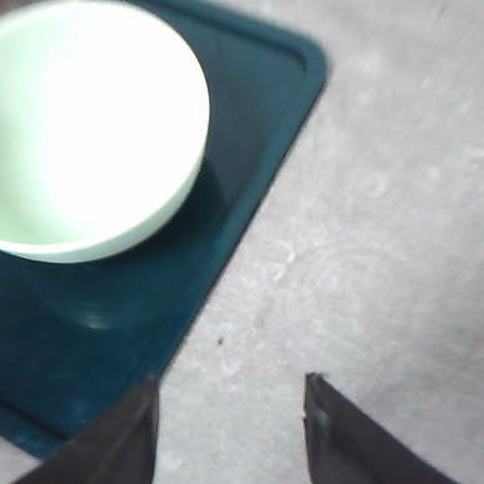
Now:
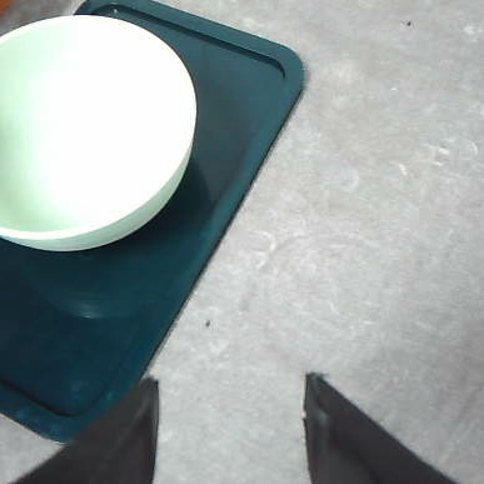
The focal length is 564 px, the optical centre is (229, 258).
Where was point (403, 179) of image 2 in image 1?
[435, 184]
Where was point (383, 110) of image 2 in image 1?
[413, 107]
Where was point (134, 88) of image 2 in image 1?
[142, 83]
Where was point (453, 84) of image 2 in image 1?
out of view
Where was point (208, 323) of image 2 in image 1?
[220, 341]
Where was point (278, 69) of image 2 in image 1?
[298, 60]
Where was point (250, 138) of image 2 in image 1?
[268, 137]
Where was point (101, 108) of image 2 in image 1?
[107, 104]
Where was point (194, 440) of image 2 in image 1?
[205, 469]
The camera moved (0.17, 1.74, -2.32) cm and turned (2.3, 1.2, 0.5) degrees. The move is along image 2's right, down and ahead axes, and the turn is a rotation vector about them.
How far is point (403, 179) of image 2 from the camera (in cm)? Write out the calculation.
Same point in image 1: (435, 184)
Lens distortion: small
Without the rotation = (435, 184) rotated by (-2.3, -1.2, -0.5) degrees = (420, 206)
Parallax in y = 206 - 179 = 27 px
Pixels from centre = 206 - 258 = -52 px
Depth = (focal length * move down - pixels from centre * move ahead) / parallax = (564 * 1.74 - (-52) * (-2.32)) / 27 = (981.36 - 120.64) / 27 = 860.72 / 27 = 31.9 cm
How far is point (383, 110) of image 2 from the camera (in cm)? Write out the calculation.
Same point in image 1: (413, 107)
Lens distortion: small
Without the rotation = (413, 107) rotated by (-2.3, -1.2, -0.5) degrees = (397, 130)
Parallax in y = 130 - 110 = 20 px
Pixels from centre = 130 - 258 = -128 px
Depth = (focal length * move down - pixels from centre * move ahead) / parallax = (564 * 1.74 - (-128) * (-2.32)) / 20 = (981.36 - 296.96) / 20 = 684.4 / 20 = 34.2 cm
